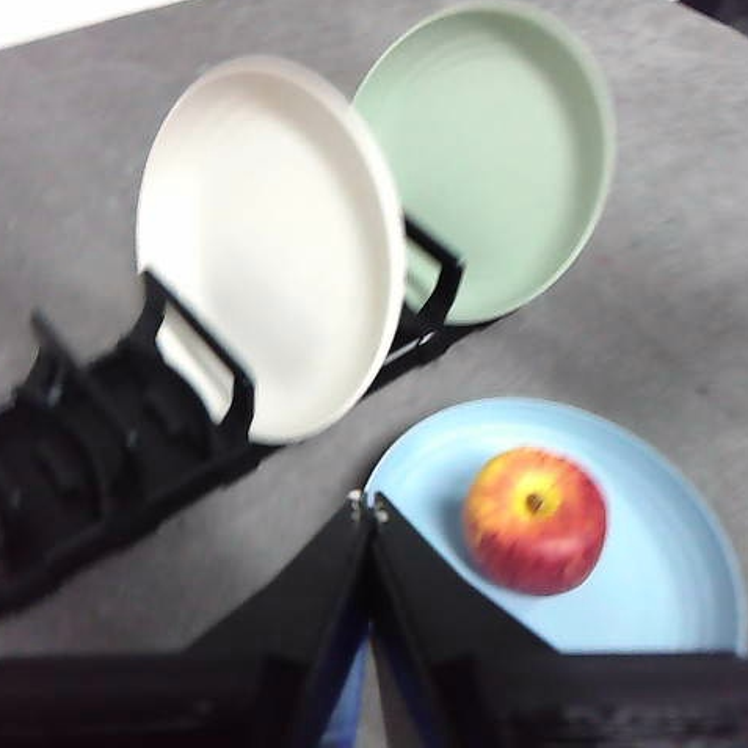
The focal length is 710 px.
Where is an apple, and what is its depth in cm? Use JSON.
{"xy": [532, 521], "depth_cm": 34.5}
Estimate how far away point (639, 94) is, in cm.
75.1
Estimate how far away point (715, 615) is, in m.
0.371
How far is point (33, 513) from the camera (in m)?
0.371
